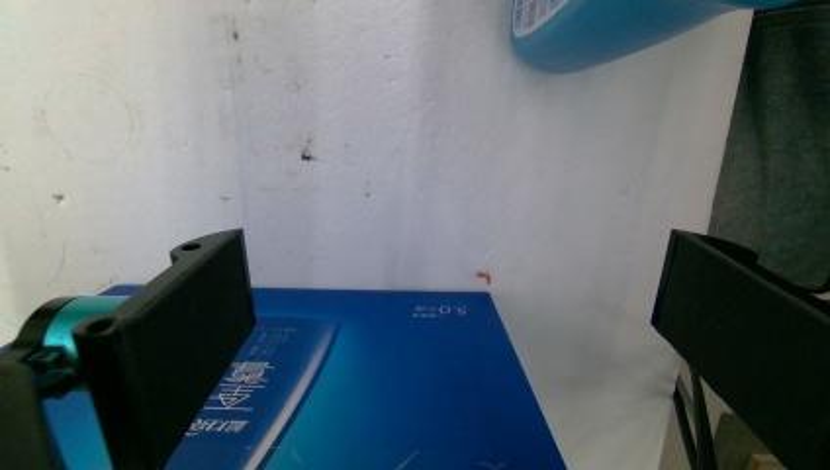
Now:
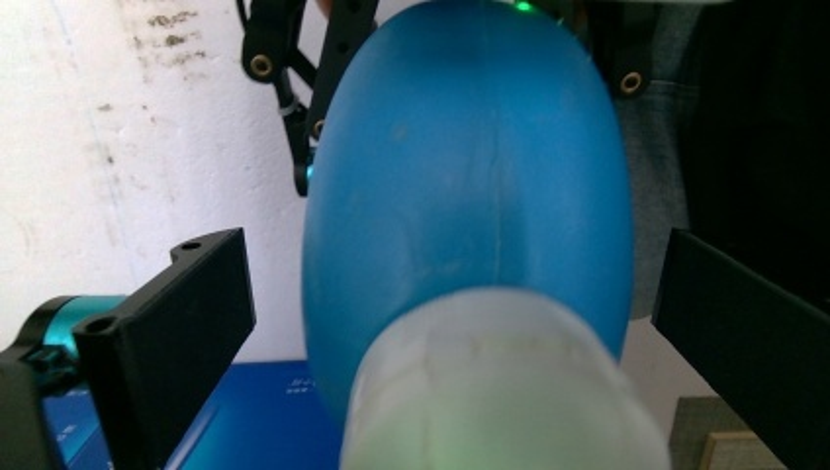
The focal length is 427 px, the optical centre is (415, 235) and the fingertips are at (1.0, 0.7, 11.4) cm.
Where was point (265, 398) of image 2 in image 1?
[388, 323]
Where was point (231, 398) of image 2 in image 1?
[352, 321]
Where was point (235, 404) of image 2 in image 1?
[357, 328]
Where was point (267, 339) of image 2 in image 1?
[379, 265]
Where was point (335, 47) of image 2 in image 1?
out of view
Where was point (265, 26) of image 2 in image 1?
out of view
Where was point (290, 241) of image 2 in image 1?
[422, 148]
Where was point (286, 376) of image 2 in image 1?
[406, 304]
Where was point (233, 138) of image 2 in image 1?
[376, 19]
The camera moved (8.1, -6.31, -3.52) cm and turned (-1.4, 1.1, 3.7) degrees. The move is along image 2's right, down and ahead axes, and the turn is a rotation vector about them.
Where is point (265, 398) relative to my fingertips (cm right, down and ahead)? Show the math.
In image 1: (388, 323)
Lens distortion: small
With the camera's turn undone = (388, 323) rotated by (1.4, -1.1, -3.7) degrees = (385, 314)
Disparity in x = 385 − 265 = 120 px
Pixels from centre = 385 − 415 = -30 px
Depth = (focal length × move right − pixels from centre × move ahead) ÷ disparity = (427 × 8.1 − (-30) × (-3.52)) ÷ 120 = (3458.7 − 105.6) ÷ 120 = 3353.1 ÷ 120 = 27.9 cm
Right of the camera ≈ -9.9 cm
Down from the camera ≈ 10.8 cm
Offset = (right, down, depth) − fingertips = (-9.9, 10.8, 27.9) − (1.0, 0.7, 11.4) = (-10.9, 10.1, 16.5) cm
Would the fingertips close on that exact spot? no
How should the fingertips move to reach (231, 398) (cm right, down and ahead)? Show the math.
In image 1: (352, 321)
Lens distortion: small
With the camera's turn undone = (352, 321) rotated by (1.4, -1.1, -3.7) degrees = (349, 315)
Disparity in x = 349 − 231 = 118 px
Pixels from centre = 349 − 415 = -66 px
Depth = (focal length × move right − pixels from centre × move ahead) ÷ disparity = (427 × 8.1 − (-66) × (-3.52)) ÷ 118 = (3458.7 − 232.32) ÷ 118 = 3226.38 ÷ 118 = 27.3 cm
Right of the camera ≈ -11.9 cm
Down from the camera ≈ 10.6 cm
Offset = (right, down, depth) − fingertips = (-11.9, 10.6, 27.3) − (1.0, 0.7, 11.4) = (-12.9, 9.9, 15.9) cm
Would the fingertips close on that exact spot? no
